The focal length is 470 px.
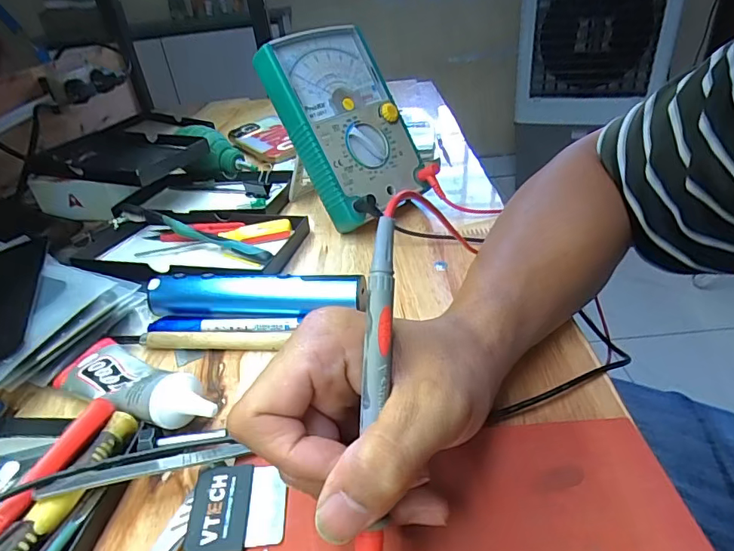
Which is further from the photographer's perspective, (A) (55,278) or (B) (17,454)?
(A) (55,278)

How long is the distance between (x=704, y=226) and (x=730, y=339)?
132.2cm

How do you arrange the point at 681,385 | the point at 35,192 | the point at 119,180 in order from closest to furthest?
the point at 119,180 < the point at 35,192 < the point at 681,385

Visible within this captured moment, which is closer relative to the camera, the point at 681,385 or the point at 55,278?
the point at 55,278

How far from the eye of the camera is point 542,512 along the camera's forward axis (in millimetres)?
196

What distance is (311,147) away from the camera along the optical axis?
0.39 metres

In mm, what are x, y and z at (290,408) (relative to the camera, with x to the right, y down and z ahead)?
(-26, 46, 162)

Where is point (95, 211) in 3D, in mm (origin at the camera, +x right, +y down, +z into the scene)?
(-295, -69, 513)

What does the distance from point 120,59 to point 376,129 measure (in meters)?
0.66

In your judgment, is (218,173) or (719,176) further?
(218,173)

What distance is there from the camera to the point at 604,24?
1582mm

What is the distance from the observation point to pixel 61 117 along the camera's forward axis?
28.51 inches

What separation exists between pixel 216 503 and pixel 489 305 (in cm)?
15.4

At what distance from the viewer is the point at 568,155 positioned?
1.171 feet

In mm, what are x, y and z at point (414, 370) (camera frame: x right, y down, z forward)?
(17, 35, 172)

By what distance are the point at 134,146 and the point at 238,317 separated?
1.111ft

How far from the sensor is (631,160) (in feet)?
1.05

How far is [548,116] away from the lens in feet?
5.64

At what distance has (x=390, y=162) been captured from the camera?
428 mm

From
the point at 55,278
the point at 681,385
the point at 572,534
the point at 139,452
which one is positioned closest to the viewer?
the point at 572,534

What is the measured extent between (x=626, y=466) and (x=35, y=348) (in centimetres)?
31.6

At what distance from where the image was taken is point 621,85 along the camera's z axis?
1669mm

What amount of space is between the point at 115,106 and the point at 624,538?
0.89 metres
